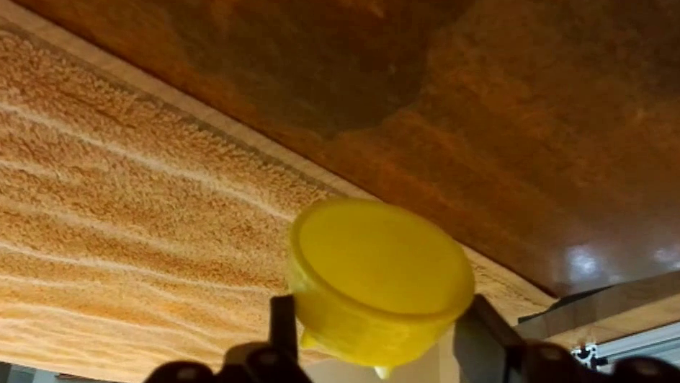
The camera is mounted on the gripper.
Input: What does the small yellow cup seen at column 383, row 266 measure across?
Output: 5.1 cm
